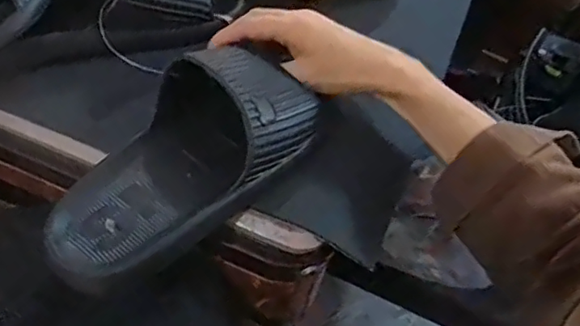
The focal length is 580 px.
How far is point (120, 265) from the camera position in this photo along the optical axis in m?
0.360

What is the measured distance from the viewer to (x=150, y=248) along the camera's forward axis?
37.3 cm

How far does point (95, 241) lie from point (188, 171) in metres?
0.088

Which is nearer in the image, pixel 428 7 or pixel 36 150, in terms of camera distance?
pixel 36 150

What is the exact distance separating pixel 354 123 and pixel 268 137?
121mm

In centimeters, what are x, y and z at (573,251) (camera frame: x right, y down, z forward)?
(18.7, 6.0, 40.8)

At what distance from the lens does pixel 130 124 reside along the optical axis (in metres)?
0.521

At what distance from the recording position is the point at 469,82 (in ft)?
3.857

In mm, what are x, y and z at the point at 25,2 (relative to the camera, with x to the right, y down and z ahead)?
(-214, -129, 457)

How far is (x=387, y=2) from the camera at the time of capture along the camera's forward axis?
0.644 meters

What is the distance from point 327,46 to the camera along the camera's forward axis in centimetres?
47.2

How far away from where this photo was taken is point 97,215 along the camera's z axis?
1.265 feet

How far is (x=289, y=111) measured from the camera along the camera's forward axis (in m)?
0.425

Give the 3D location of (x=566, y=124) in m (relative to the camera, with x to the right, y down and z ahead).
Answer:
(0.400, -0.054, 0.906)

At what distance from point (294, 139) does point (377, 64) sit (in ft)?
0.317

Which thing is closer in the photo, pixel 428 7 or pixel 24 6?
pixel 24 6

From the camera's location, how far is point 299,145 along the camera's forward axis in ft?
1.378

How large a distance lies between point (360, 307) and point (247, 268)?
34.96 inches

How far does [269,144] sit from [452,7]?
14.25 inches

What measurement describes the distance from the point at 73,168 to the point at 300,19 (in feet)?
0.716
